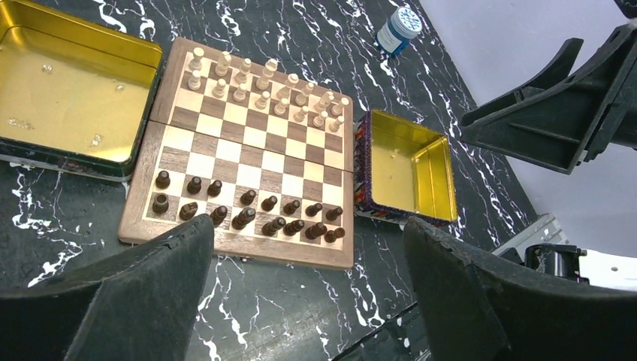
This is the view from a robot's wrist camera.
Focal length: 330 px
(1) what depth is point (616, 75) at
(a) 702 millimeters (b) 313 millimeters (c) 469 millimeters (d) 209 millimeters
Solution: (d) 209 millimeters
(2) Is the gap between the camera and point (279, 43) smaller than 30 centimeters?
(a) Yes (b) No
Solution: (b) No
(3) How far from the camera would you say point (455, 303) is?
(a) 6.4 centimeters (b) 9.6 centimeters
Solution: (b) 9.6 centimeters
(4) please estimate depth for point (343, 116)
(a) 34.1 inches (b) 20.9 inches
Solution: (b) 20.9 inches
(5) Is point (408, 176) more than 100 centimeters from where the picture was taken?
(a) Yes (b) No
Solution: (b) No
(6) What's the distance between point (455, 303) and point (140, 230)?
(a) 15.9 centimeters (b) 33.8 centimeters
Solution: (b) 33.8 centimeters
